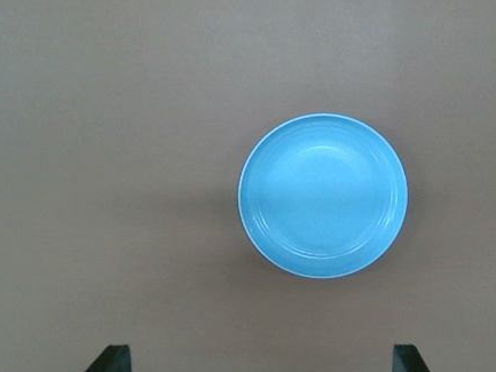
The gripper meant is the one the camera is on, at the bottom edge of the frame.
> In this wrist-cam shot, is the blue plate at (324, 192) right of the fingers? Yes or no?
Yes
> How far in front of the tool tip does the blue plate sit along the gripper's axis, ignoring sideways offset?
37cm
> The blue plate: how far above or below the gripper axis, as the wrist camera sees it?
Up by 2cm
